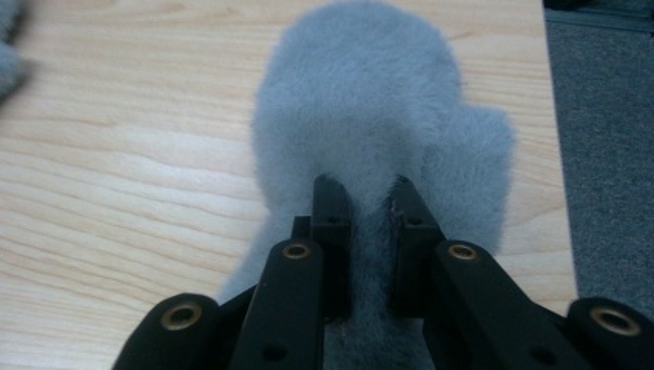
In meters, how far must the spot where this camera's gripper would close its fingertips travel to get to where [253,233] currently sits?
0.058

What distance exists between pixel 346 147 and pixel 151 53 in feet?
0.541

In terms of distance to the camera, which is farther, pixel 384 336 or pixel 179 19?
pixel 179 19

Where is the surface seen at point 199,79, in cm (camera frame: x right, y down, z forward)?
(-7.2, -6.0, 19.1)

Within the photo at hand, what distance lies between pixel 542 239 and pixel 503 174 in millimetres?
55

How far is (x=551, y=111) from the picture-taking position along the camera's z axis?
172mm

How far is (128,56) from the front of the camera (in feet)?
0.660

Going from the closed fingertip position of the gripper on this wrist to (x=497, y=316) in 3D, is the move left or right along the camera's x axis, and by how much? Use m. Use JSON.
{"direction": "right", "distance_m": 0.018}

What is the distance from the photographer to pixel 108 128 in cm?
17.9

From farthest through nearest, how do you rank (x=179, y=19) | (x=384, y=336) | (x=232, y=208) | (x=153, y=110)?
(x=179, y=19) → (x=153, y=110) → (x=232, y=208) → (x=384, y=336)

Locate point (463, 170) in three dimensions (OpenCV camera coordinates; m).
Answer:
(0.044, -0.005, 0.106)

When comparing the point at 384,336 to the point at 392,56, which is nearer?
the point at 384,336

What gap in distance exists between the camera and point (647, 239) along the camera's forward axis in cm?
80.7

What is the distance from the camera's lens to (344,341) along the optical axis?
77 millimetres

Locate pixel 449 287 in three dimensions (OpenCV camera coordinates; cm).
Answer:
(2.3, 1.9, 6.3)

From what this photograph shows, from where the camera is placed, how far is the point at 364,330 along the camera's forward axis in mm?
78

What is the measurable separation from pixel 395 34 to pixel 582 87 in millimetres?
1161

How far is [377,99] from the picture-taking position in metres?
0.111

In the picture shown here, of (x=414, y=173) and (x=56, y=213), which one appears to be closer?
(x=414, y=173)

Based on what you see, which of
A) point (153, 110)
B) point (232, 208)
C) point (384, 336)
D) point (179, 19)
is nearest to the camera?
point (384, 336)

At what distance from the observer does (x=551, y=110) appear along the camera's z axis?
0.565ft

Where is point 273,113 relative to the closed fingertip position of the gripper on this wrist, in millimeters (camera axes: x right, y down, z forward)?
(-30, -35, 24)

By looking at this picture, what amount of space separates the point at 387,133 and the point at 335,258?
4.5 cm

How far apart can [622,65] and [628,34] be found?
0.143m

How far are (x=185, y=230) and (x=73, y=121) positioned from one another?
0.097 m

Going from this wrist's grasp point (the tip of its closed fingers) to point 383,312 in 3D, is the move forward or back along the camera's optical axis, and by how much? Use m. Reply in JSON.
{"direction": "back", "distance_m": 0.033}

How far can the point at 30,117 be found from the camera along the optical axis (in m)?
0.184
